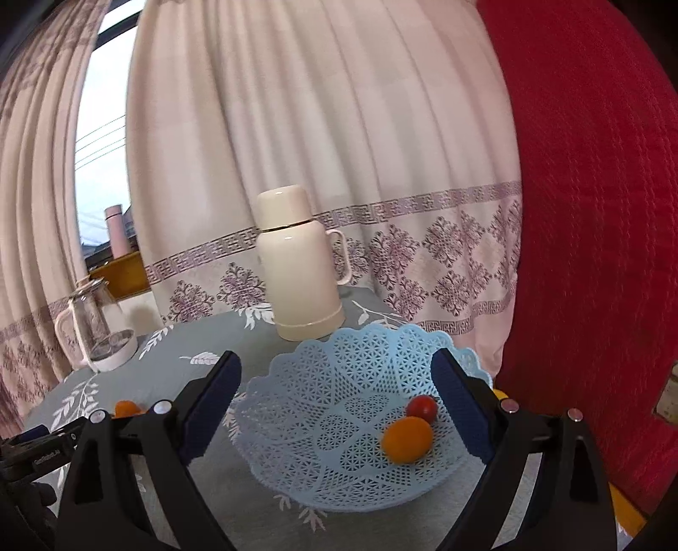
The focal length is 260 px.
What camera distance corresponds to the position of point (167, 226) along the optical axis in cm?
55.6

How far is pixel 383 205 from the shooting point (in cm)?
61.4

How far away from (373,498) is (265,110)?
755 mm

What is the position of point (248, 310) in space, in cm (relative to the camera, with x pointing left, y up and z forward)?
(19.6, -6.8, 55.6)

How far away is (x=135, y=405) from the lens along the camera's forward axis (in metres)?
0.251

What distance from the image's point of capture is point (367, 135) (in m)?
0.574

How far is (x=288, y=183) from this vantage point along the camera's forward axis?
2.016ft

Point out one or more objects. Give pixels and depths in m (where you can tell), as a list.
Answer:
- blue lace-pattern fruit basket [339, 381]
- pale blue basket [339, 407]: 0.254 m
- cream thermos jug [301, 263]: 0.397 m

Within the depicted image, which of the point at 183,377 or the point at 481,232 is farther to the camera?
the point at 481,232

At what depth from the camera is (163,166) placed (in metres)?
0.521

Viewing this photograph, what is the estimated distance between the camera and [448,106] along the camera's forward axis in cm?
64.3

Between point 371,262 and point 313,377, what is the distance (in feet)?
1.438

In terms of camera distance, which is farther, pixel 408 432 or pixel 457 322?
pixel 457 322

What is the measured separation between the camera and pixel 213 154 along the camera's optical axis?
21.26 inches

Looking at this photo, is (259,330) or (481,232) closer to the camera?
(259,330)

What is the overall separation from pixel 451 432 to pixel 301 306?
0.294m

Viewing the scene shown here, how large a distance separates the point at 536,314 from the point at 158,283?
1248mm

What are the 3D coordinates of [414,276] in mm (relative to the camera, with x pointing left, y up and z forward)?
(-237, 12, 773)
